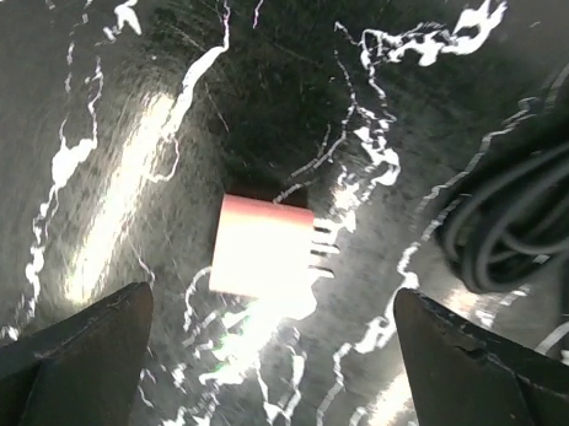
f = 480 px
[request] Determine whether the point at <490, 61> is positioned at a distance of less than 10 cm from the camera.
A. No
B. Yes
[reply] A. No
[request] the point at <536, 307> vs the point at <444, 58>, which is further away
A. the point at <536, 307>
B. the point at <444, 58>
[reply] A. the point at <536, 307>
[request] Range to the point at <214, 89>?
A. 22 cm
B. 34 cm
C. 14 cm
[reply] A. 22 cm
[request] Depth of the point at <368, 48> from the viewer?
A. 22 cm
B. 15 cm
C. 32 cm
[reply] A. 22 cm
